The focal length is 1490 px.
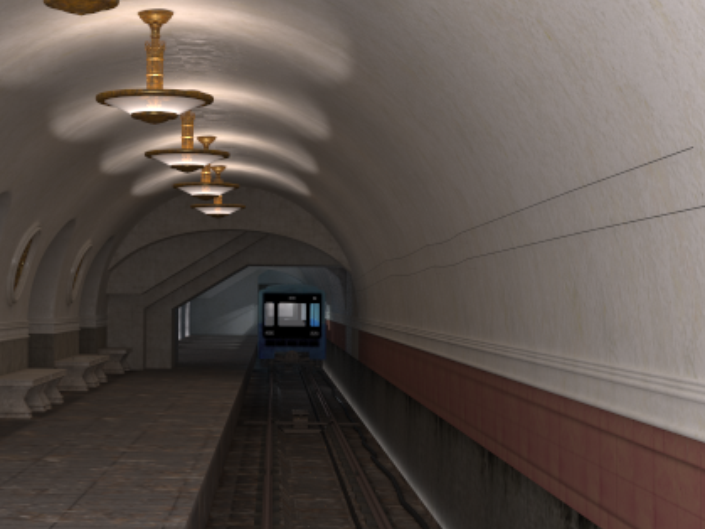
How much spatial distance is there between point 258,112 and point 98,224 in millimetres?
8815

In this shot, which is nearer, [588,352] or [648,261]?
[648,261]

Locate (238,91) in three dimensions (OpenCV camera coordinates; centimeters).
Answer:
(-131, -199, 1712)

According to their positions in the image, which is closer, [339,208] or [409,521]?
[409,521]

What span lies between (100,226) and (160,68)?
1473 cm

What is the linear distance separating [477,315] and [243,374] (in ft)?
60.3

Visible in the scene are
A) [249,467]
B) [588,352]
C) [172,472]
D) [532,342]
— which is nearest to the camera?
[588,352]

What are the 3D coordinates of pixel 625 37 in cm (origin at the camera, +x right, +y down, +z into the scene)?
(111, -94, 632)

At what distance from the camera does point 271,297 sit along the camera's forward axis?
158 feet

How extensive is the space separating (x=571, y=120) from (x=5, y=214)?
470 inches

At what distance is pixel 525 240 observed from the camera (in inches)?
411

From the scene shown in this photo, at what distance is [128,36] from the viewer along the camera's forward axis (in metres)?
13.6

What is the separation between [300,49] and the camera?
13.1 m

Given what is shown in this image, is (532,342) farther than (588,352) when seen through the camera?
Yes

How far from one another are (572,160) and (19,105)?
7915 mm

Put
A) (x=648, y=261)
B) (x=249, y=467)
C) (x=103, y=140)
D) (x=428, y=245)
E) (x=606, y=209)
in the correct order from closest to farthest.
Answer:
(x=648, y=261), (x=606, y=209), (x=428, y=245), (x=103, y=140), (x=249, y=467)

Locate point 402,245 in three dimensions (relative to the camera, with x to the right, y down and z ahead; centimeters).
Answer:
(62, -25, 1904)

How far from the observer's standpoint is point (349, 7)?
10418 millimetres

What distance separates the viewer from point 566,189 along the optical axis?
8688 millimetres

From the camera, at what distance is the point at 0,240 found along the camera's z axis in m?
18.8

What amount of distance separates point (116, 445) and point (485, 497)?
4143 mm

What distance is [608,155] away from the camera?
7474 millimetres

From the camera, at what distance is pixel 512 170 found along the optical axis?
10.0m
